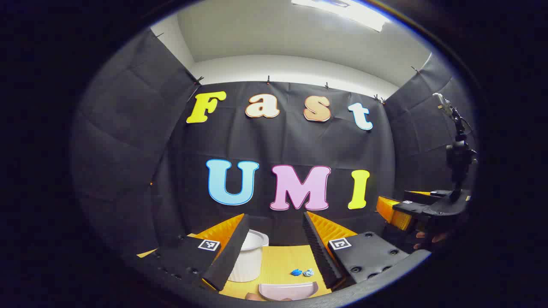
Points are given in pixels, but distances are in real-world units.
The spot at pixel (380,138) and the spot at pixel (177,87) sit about 142.2 cm from each other.
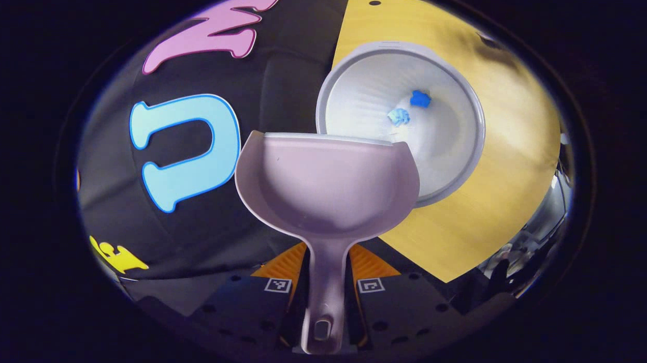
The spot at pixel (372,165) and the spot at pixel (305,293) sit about 13.9 cm from each other.
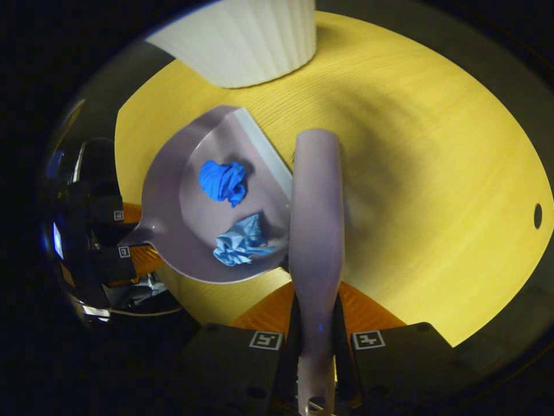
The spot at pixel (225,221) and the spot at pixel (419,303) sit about 25.3 cm from each other.
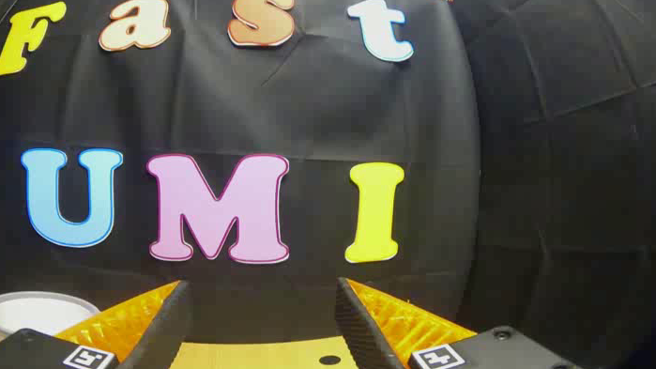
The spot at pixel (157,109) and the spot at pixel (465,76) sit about 99.2 cm from each other.
